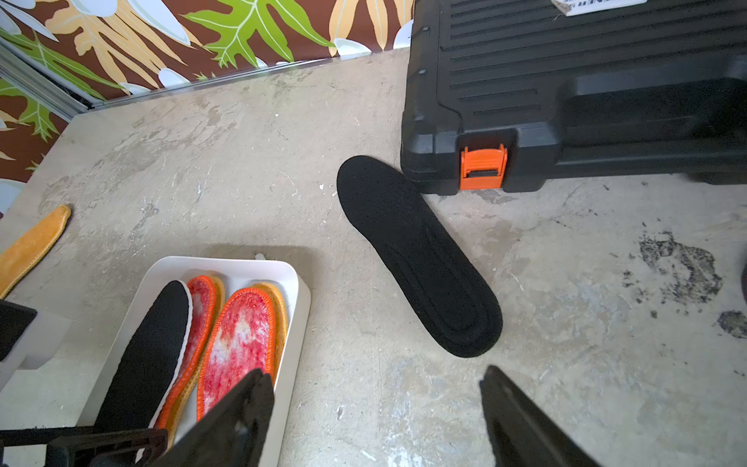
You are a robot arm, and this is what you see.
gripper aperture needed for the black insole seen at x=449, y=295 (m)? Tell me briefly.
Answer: About 0.066 metres, judging by the image.
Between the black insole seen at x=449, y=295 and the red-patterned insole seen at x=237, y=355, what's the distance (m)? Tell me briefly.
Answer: Roughly 0.202 metres.
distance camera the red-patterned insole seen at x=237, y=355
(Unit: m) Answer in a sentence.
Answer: I'd estimate 0.243 metres.
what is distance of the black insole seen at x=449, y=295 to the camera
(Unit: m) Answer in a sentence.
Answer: I'd say 0.234 metres.
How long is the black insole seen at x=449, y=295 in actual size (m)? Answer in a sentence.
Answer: I'd say 0.237 metres.
